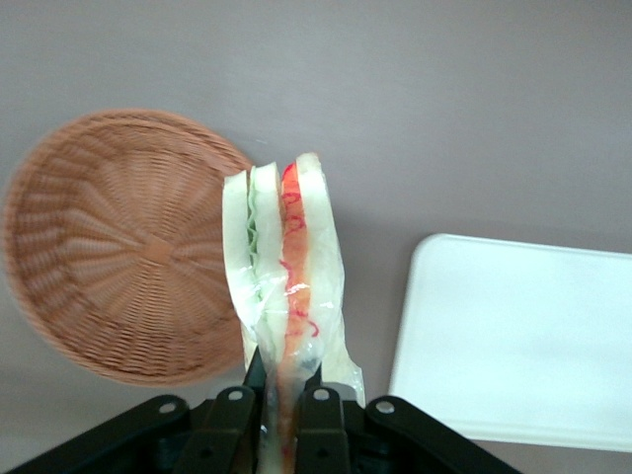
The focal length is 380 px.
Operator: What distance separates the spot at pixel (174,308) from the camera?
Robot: 445 mm.
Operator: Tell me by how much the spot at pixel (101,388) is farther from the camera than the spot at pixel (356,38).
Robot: 79 mm.
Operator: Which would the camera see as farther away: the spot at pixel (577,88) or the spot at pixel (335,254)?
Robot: The spot at pixel (577,88).
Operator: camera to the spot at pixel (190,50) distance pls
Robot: 399 mm.
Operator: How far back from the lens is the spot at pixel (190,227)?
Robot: 425 mm.
